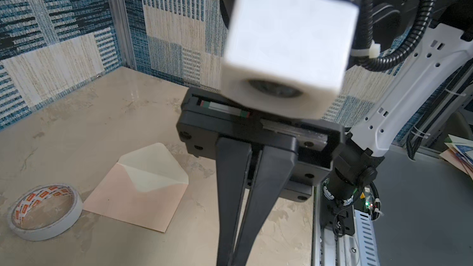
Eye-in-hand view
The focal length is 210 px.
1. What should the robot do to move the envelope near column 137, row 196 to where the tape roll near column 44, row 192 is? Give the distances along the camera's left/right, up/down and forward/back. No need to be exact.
143 millimeters left, 13 millimeters up, 44 millimeters back
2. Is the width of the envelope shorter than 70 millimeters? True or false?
False
